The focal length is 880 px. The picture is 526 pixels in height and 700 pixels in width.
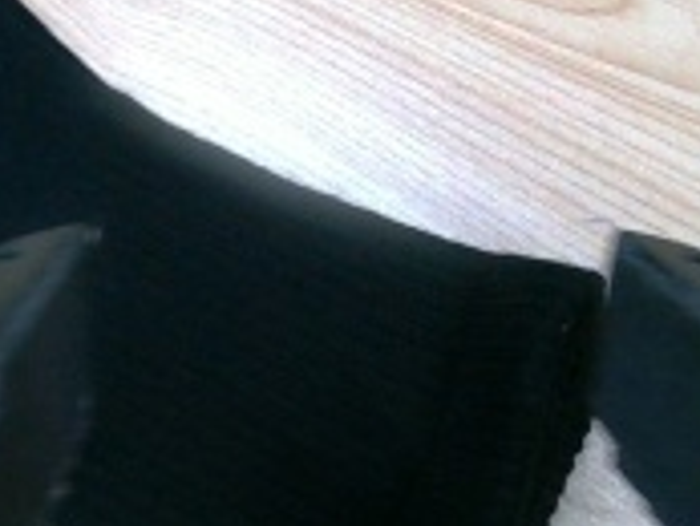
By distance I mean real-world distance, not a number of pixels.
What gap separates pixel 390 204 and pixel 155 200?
44 millimetres

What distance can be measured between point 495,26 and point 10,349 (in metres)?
0.14

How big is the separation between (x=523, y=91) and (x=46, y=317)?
123 mm

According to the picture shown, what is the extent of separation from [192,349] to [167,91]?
0.204 feet

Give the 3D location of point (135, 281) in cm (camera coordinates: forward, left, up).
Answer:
(15.5, 3.9, -0.3)

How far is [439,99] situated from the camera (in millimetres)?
179

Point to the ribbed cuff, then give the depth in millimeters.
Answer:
[410,455], 132 millimeters

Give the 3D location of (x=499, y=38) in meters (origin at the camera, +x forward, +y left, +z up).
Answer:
(0.186, -0.030, 0.046)

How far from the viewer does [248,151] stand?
0.17 meters

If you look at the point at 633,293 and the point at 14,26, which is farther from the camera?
the point at 14,26

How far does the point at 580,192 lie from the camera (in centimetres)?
17.0

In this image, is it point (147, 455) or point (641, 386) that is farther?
point (147, 455)

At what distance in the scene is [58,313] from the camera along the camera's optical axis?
0.285ft

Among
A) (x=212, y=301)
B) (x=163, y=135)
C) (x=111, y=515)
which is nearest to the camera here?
(x=111, y=515)

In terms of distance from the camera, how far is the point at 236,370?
142mm

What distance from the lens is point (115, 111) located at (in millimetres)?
174

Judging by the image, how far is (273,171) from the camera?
0.17 m

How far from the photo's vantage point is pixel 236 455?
0.435 ft
